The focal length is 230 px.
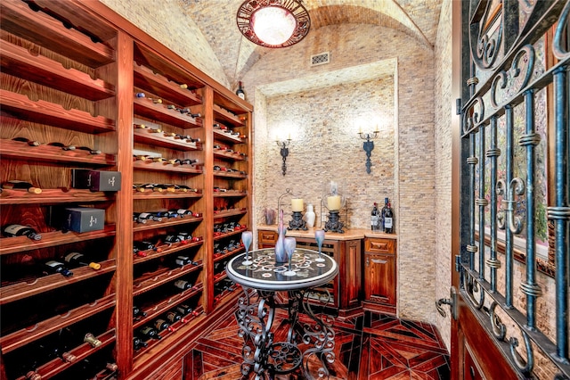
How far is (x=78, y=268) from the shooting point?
1.64m

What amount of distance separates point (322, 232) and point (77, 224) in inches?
76.5

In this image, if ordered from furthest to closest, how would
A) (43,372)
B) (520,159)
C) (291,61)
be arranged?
(291,61)
(43,372)
(520,159)

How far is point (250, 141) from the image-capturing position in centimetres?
389

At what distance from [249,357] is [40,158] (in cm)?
231

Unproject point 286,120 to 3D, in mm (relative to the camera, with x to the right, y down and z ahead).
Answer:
(24, -1262, 4211)

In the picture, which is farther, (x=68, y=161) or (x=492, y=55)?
(x=68, y=161)

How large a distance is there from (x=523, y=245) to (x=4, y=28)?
11.1 ft

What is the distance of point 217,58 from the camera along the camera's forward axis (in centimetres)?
373

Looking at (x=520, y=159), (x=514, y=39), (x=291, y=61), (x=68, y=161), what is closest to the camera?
(x=514, y=39)

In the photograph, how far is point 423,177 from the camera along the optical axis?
9.55 feet

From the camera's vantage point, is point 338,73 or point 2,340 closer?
point 2,340

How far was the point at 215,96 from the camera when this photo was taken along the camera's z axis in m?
3.21

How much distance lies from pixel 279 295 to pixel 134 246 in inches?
82.6

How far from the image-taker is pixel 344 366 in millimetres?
2119

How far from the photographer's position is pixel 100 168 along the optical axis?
76.9 inches

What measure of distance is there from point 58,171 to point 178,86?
1389 millimetres

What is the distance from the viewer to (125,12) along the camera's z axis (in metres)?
2.30

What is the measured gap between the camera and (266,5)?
207 cm

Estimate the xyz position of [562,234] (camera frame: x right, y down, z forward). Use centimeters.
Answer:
(58, 9, 48)

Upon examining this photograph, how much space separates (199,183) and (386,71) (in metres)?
3.16

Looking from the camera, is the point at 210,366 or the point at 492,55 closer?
the point at 492,55

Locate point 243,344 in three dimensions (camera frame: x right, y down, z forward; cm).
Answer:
(-42, 157, 234)
